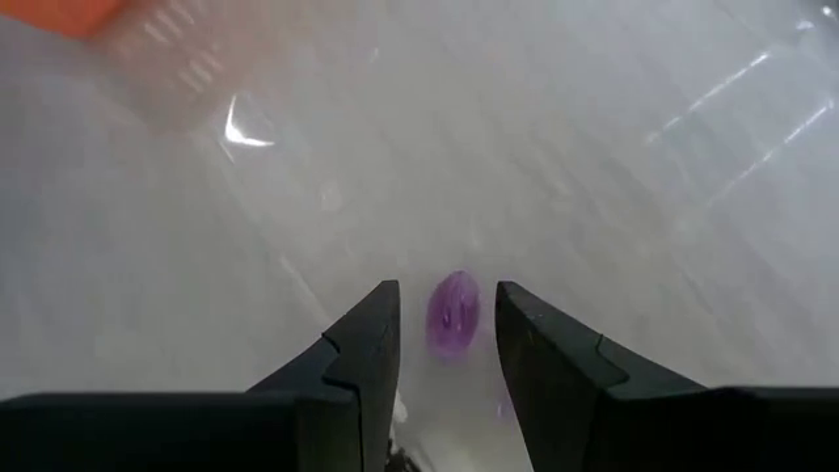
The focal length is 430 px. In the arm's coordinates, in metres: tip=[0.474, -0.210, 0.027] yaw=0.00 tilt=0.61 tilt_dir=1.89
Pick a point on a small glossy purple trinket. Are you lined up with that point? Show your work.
Small glossy purple trinket: pixel (454, 315)
Going straight down, the gripper lands at: (466, 310)
Gap right in the image ≈ -0.003 m
Gap up in the image ≈ -0.001 m
Image right, in the arm's axes = (cos(yaw), sin(yaw)) = (cos(0.00), sin(0.00)) = (1.000, 0.000)
Image up, in the arm's axes = (-sin(yaw), cos(yaw)) = (0.000, 1.000)
Move = gap right · image right + gap up · image up = -0.003 · (1.000, 0.000) + (-0.001) · (0.000, 1.000) = (-0.003, -0.001) m
Goal = tip + move = (0.474, -0.210) + (-0.003, -0.001) = (0.471, -0.211) m
Length of the move = √((-0.003)² + (-0.001)²) = 0.003 m
Lined up (within 0.02 m)? 0.003 < 0.02, so yes
